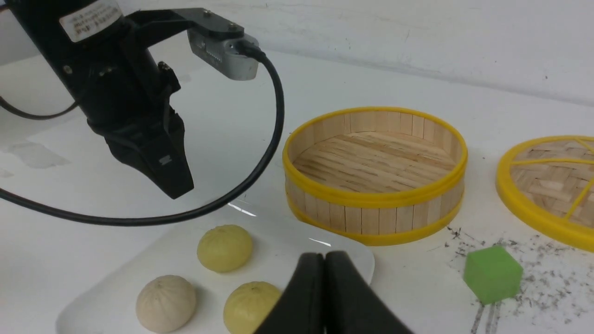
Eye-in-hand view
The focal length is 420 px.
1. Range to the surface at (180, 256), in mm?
roughly 465 millimetres
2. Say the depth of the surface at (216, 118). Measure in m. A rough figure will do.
roughly 0.77 metres
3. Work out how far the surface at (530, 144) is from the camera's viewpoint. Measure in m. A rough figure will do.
roughly 0.56 metres
